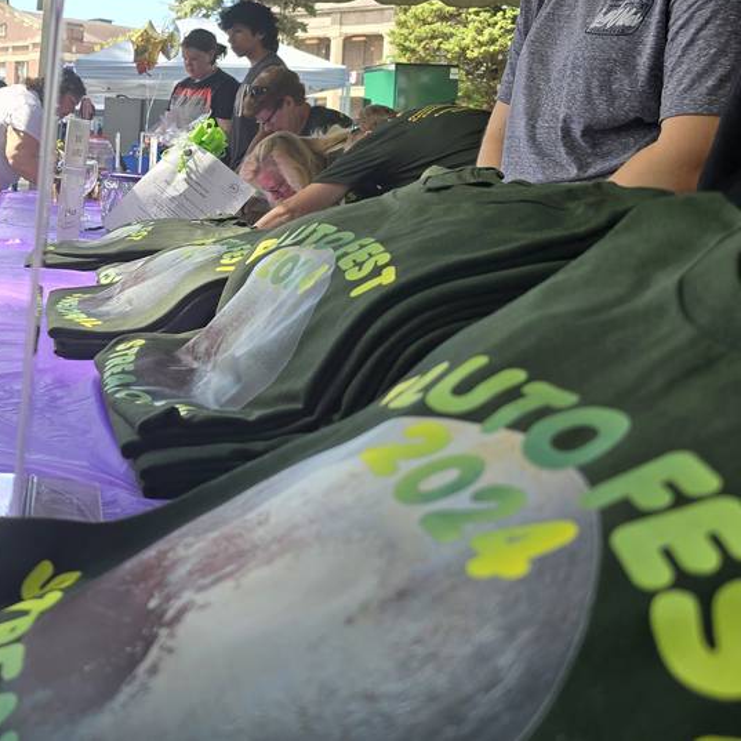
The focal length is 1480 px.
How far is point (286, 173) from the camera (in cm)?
205.9
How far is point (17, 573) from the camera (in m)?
1.226
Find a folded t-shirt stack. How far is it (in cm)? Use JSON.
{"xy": [341, 313], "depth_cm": 134.8}
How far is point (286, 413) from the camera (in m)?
1.332
